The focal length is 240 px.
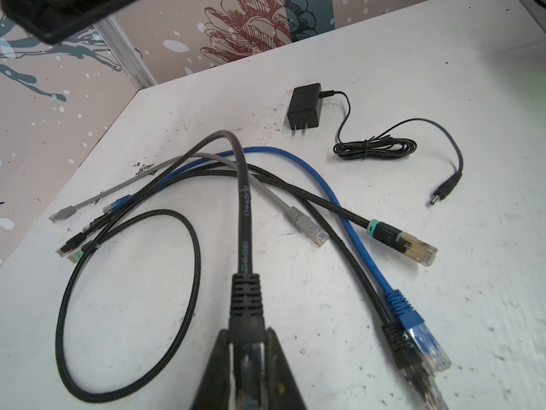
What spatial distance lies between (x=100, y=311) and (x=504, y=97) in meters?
0.45

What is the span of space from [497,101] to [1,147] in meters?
0.71

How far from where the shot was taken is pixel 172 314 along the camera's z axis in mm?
218

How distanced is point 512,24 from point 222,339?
424 millimetres

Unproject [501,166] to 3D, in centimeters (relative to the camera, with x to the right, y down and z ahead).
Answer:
(17.7, -2.8, 21.1)

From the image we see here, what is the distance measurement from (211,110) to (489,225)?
382mm

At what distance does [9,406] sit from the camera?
0.21 meters

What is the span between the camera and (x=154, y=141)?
0.42 meters

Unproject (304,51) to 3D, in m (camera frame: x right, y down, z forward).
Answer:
(0.051, -0.248, 0.423)

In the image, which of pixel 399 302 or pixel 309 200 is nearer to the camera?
pixel 399 302

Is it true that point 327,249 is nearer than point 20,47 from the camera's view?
Yes

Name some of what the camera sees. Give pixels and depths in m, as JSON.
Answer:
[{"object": "table", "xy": [479, 308], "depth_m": 0.165}, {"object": "plug", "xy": [245, 308], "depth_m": 0.084}]

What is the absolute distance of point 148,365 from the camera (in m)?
0.20

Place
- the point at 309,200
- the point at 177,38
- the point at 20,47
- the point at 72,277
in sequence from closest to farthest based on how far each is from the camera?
1. the point at 309,200
2. the point at 72,277
3. the point at 20,47
4. the point at 177,38

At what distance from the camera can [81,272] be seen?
0.28 m

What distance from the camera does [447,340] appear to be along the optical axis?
16.0cm

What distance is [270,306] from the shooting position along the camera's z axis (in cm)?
19.8

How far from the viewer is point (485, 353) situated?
0.501ft
